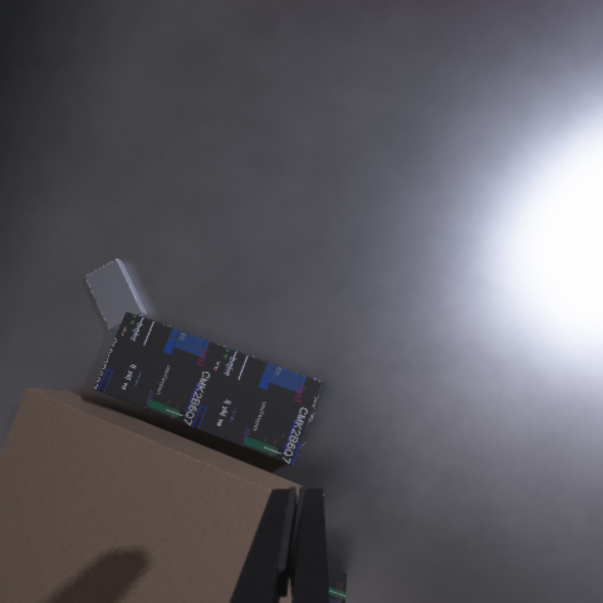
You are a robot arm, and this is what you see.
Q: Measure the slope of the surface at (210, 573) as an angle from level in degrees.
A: 16
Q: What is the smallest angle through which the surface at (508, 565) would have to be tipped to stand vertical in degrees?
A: 90
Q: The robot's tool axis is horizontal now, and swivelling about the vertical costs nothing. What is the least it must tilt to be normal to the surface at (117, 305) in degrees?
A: 90
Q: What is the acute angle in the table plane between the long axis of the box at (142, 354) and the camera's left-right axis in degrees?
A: 20
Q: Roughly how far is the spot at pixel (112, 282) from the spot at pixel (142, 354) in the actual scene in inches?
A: 3.1
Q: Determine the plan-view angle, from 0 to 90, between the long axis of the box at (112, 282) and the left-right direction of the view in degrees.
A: 62
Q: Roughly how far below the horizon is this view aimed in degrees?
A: 78
